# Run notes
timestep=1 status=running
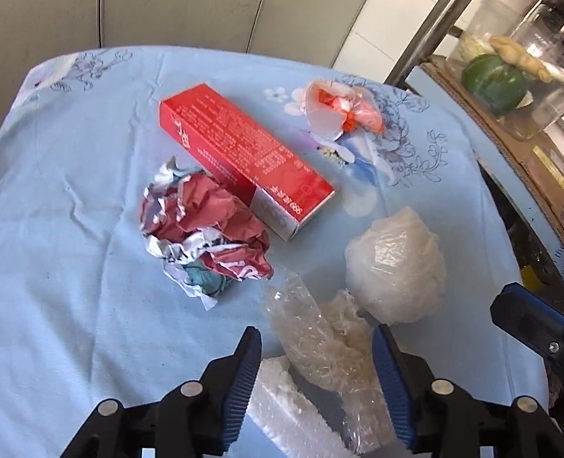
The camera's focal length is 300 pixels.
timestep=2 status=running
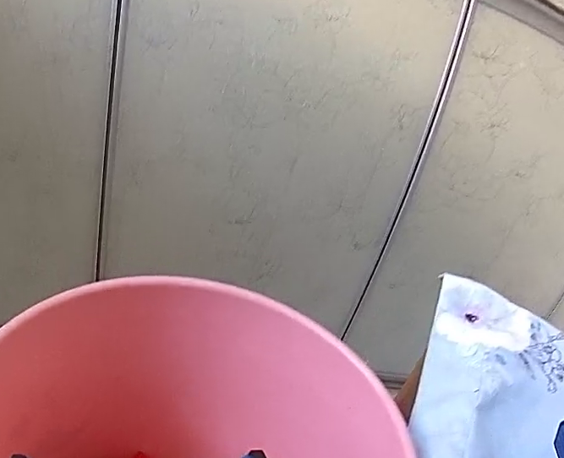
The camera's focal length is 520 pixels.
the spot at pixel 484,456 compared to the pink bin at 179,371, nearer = spot at pixel 484,456
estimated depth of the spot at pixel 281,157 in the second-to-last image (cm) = 18.8
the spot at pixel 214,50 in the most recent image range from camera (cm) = 56.6
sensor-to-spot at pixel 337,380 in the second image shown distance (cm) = 28.0
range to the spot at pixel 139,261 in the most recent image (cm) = 70.0
